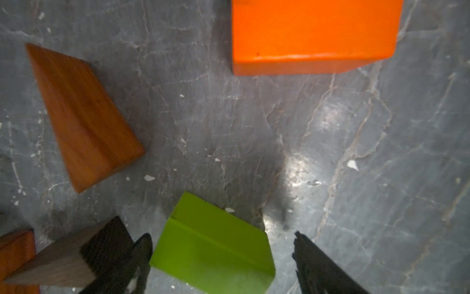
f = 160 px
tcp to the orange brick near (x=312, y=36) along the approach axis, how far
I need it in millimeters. ~13 mm.
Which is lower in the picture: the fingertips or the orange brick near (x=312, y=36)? The fingertips.
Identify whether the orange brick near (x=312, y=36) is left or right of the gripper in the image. Right.
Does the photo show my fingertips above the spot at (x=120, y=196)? No.
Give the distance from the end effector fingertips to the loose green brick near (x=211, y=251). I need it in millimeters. ~14 mm.
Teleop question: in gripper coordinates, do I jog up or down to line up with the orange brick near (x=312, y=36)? Up.
